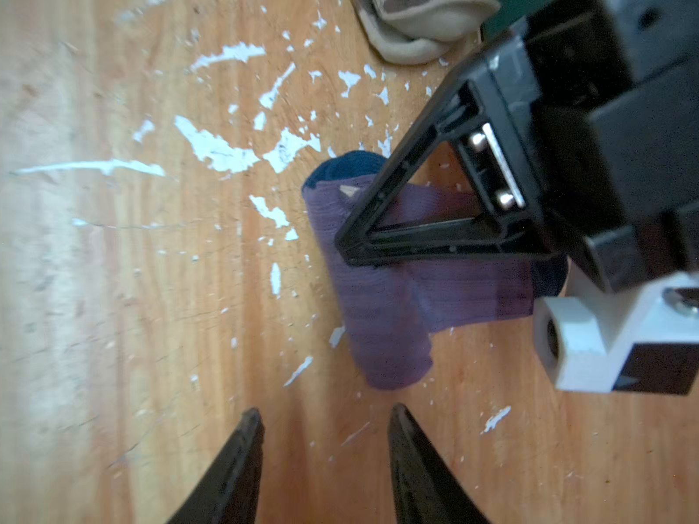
Query: Let me know the depth of the table at (x=53, y=272). (in centimetres) Answer in a sentence.
Result: The camera is separated from the table at (x=53, y=272) by 11.0 centimetres.
Query: camera distance: the point at (x=50, y=394) less than the point at (x=501, y=341)?
Result: Yes.
Query: Compute the norm of the vector from the point at (x=94, y=404) to the table at (x=53, y=272). (in centimetres) Answer in a sentence.
Result: From the point at (x=94, y=404) to the table at (x=53, y=272) it is 5.4 centimetres.
Query: Estimate how far from the lens the point at (x=107, y=382) is. (in centimetres) Answer in a sentence.
Result: The point at (x=107, y=382) lies at roughly 11.8 centimetres from the camera.
